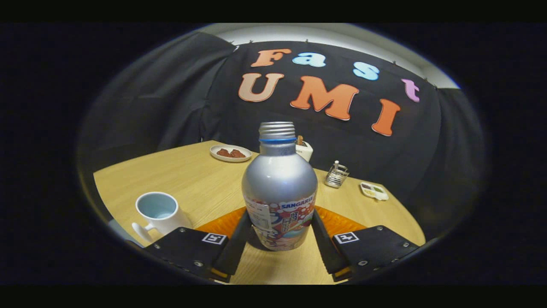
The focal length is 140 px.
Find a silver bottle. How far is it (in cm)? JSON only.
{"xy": [280, 188], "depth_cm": 9.8}
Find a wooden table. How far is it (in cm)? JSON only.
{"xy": [187, 171], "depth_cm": 41.5}
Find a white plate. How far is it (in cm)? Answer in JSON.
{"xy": [230, 153], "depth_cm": 70.6}
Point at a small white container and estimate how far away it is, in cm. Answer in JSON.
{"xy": [304, 149], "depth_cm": 58.5}
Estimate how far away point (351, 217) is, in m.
0.37
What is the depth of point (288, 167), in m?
0.10
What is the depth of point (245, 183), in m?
0.11
